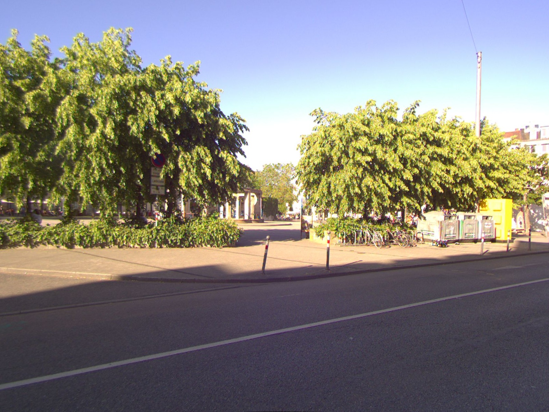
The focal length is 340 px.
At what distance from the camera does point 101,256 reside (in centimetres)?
1057

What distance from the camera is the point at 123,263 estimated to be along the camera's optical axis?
9.44m

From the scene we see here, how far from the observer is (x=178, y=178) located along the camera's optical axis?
43.6ft

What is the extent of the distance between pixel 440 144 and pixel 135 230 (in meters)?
15.5

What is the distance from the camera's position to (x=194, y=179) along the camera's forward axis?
13.1 m

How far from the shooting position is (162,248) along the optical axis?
12969mm

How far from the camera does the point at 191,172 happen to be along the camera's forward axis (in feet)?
44.1

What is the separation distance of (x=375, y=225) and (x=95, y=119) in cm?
1265

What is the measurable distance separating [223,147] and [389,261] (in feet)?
26.9

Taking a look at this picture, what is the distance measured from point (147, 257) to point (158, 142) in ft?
15.4

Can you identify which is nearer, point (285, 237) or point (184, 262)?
point (184, 262)

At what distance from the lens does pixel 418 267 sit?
9923 mm

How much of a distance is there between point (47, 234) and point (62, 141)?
3.48m

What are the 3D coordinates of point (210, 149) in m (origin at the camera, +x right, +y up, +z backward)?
(-2.67, 2.26, -14.12)

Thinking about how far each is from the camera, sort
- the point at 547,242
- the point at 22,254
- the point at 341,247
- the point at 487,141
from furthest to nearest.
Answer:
the point at 487,141
the point at 547,242
the point at 341,247
the point at 22,254

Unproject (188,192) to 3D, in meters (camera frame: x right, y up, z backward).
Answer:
(-3.58, 0.54, -14.21)

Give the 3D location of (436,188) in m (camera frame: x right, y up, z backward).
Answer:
(8.34, 0.87, -17.19)

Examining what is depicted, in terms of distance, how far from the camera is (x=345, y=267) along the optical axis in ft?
31.4

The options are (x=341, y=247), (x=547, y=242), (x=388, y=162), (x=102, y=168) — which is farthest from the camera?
(x=547, y=242)

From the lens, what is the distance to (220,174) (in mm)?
14066

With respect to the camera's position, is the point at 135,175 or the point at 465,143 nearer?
the point at 135,175

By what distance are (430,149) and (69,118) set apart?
16102 mm

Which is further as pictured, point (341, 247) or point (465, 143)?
point (465, 143)
